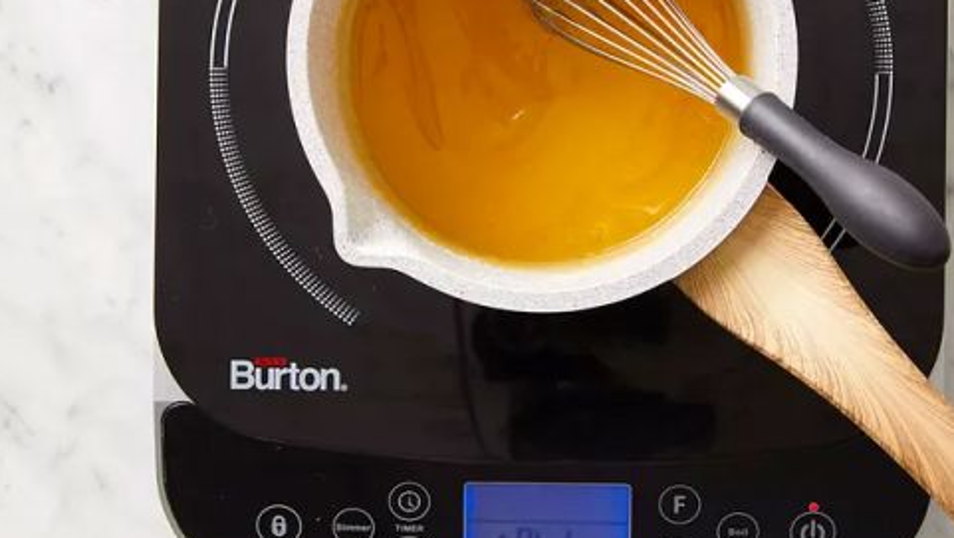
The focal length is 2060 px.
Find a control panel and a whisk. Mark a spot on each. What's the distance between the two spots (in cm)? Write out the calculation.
Control panel: pixel (536, 519), depth ≈ 81.3 cm
Whisk: pixel (685, 60), depth ≈ 77.3 cm
Gap in the image plane ≈ 18.8 cm
Depth gap = 81.3 - 77.3 = 4.0 cm
Distance = √(gap in the image plane² + depth gap²) = √(18.8² + 4.0²) = 19.2 cm
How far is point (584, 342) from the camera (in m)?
0.800
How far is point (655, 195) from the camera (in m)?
0.799
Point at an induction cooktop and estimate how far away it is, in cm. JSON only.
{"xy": [417, 368], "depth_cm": 80.1}
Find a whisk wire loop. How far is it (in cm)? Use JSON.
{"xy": [613, 8], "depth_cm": 79.3}
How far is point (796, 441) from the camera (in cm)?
80.4
